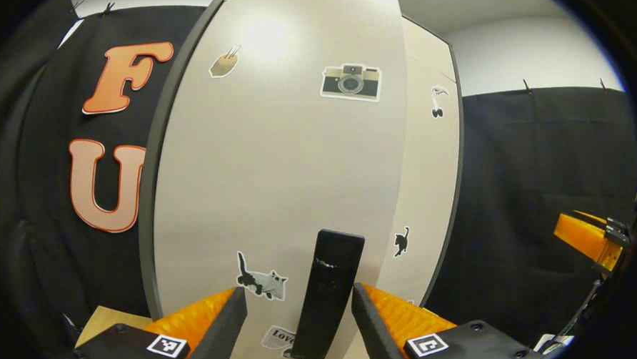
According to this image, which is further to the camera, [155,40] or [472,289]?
[472,289]

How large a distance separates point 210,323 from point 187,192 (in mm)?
153

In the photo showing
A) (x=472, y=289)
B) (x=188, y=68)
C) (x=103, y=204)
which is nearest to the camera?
(x=188, y=68)

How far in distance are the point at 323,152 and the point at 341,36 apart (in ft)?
0.526

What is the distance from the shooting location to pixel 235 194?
204mm

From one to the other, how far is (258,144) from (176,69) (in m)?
0.154

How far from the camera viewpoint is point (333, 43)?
0.213 metres

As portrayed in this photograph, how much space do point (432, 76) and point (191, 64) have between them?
1.357 feet

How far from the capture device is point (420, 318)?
95 millimetres

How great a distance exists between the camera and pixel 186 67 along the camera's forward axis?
0.204 metres

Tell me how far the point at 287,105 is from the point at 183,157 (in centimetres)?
12.1

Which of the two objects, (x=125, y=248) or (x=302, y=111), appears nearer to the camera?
(x=302, y=111)

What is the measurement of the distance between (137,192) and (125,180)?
0.058 metres

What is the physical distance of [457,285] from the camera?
0.827 metres

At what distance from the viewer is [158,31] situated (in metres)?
0.481

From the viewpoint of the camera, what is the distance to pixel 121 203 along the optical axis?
1.585 ft

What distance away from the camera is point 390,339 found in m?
0.079

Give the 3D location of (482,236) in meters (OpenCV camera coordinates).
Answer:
(0.759, 0.287, 0.818)

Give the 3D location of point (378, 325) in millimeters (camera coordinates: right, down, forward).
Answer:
(33, 86, 94)

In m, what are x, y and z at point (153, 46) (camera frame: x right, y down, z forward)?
(-0.533, -0.512, 0.483)

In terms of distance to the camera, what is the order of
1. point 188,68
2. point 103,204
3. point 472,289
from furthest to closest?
point 472,289 > point 103,204 > point 188,68

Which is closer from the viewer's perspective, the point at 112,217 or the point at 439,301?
the point at 112,217

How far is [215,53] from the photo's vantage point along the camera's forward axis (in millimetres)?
208
